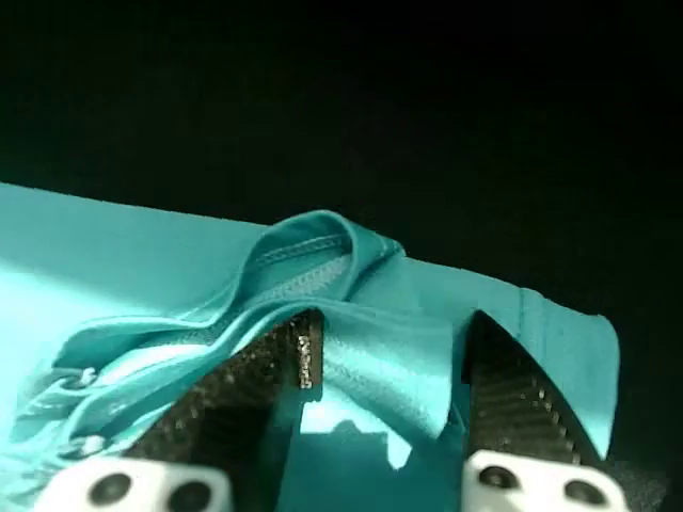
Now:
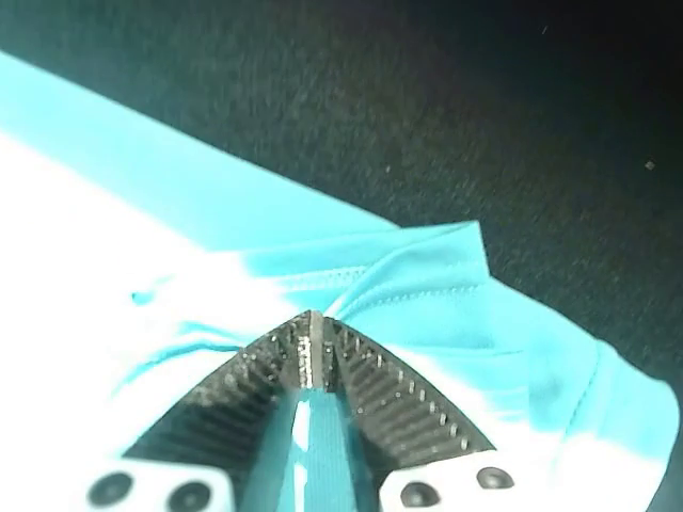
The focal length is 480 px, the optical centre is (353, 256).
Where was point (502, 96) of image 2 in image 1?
[370, 91]
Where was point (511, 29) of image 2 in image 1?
[365, 25]
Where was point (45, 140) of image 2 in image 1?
out of view
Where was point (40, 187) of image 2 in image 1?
out of view
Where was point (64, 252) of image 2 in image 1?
out of view
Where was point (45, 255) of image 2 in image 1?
out of view
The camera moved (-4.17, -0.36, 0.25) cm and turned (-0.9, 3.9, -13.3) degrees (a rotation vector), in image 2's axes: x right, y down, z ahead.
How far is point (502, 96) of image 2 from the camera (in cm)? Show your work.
Same point in image 1: (370, 91)
Lens distortion: small
With the camera's turn undone = (370, 91) rotated by (0.9, -3.9, 13.3) degrees = (376, 88)
Parallax in x = 376 − 502 = -126 px
Pixels from centre = 376 − 353 = 23 px
Depth = (focal length × move right − pixels from centre × move ahead) ÷ parallax = (480 × (-4.17) − 23 × 0.25) ÷ (-126) = (-2001.6 − 5.75) ÷ (-126) = -2007.35 ÷ (-126) = 15.9 cm
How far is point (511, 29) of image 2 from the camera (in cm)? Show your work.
Same point in image 1: (365, 25)
Lens distortion: small
With the camera's turn undone = (365, 25) rotated by (0.9, -3.9, 13.3) degrees = (387, 22)
Parallax in x = 387 − 511 = -124 px
Pixels from centre = 387 − 353 = 34 px
Depth = (focal length × move right − pixels from centre × move ahead) ÷ parallax = (480 × (-4.17) − 34 × 0.25) ÷ (-124) = (-2001.6 − 8.5) ÷ (-124) = -2010.1 ÷ (-124) = 16.2 cm
